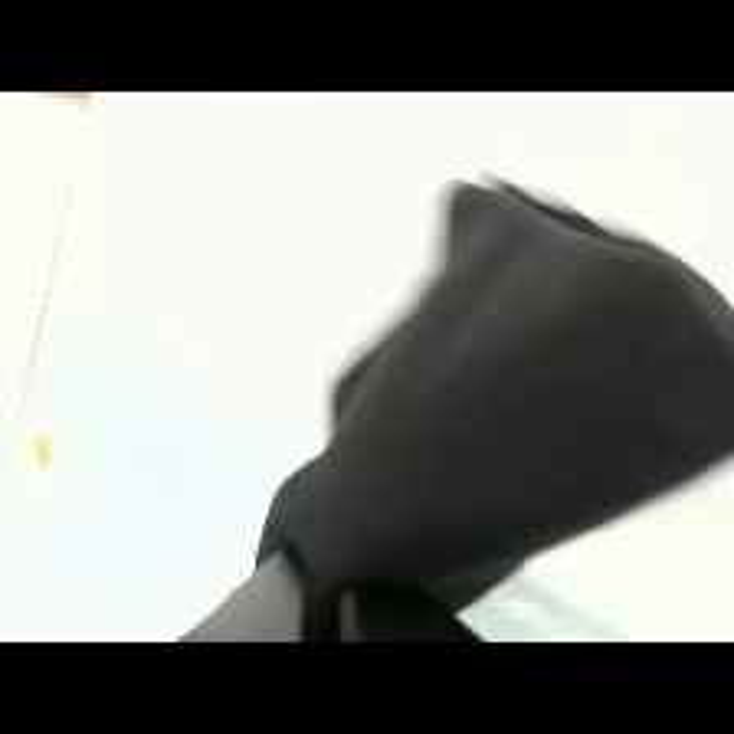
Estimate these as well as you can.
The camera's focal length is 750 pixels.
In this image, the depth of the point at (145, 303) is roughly 25.0 in.
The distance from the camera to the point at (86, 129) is 28.0 in.
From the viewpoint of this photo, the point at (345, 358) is 19.0 in away.
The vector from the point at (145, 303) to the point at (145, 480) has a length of 5.9 in.
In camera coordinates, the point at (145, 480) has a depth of 24.9 in.
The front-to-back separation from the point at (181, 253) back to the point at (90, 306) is 3.9 in.
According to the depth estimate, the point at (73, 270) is 28.3 in from the camera.
